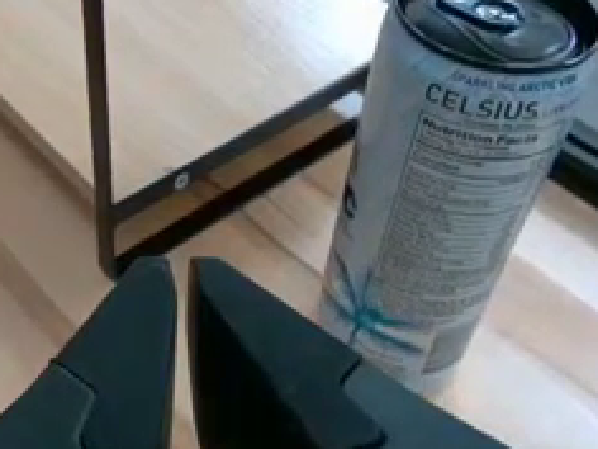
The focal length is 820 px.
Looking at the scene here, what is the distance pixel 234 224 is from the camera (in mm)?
382

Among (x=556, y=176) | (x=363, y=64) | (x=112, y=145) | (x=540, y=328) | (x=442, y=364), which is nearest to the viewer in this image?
(x=442, y=364)

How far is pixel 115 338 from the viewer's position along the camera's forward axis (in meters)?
0.079

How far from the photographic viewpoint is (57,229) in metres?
0.365

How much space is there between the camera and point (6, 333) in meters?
0.324

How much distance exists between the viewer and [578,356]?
1.176 ft

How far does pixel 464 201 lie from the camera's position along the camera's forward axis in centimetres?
24.9

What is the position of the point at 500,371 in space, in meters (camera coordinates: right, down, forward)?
(0.075, 0.056, 0.348)

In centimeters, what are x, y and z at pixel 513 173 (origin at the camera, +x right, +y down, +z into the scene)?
(5.6, -1.4, 24.2)

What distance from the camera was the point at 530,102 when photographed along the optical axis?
0.224 m

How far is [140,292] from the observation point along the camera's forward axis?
0.091 metres

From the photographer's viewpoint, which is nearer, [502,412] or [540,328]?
[502,412]

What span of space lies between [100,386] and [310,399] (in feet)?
0.057

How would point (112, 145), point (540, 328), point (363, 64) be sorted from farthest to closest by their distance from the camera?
point (363, 64), point (540, 328), point (112, 145)

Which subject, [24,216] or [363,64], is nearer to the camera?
[24,216]

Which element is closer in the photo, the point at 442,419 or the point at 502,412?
the point at 442,419

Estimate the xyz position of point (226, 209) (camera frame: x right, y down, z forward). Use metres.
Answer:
(-0.035, -0.007, 0.388)

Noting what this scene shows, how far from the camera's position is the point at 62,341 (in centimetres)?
32.6

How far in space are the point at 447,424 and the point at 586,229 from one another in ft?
1.173

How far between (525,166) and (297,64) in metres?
0.174

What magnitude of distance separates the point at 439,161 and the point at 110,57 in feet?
0.656

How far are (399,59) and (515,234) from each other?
7.3 centimetres

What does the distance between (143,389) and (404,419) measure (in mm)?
21
